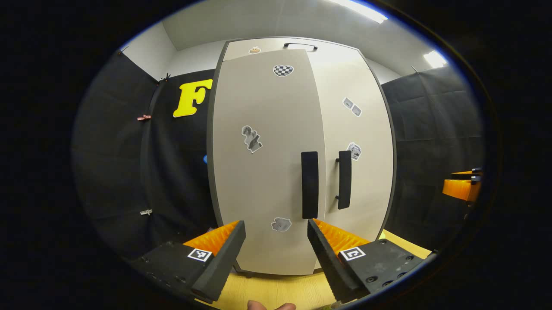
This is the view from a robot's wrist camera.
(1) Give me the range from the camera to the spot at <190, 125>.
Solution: 30.5 in.
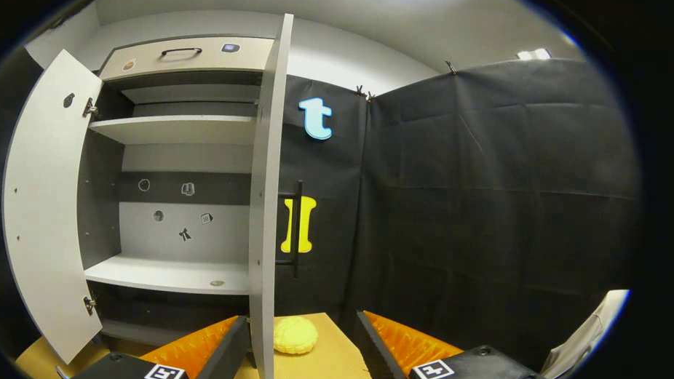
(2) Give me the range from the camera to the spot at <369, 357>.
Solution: 3.7 in.
